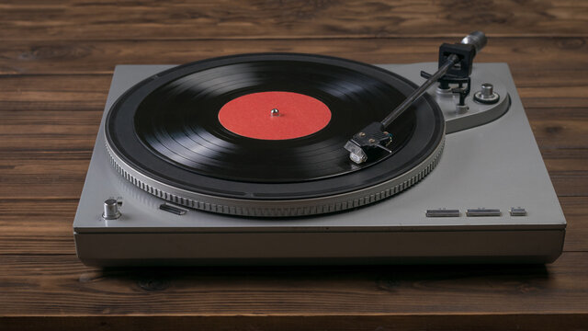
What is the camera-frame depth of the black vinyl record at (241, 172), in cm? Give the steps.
Edges: (105, 134), (444, 134)
Physical size across the line of sight: about 31.5 cm
Size in the image = 444 - 105 = 339 px
Focal length: about 1470 px
Distance = focal length * physical size / size in the image = 1470 * 31.5 / 339 = 136.6 cm
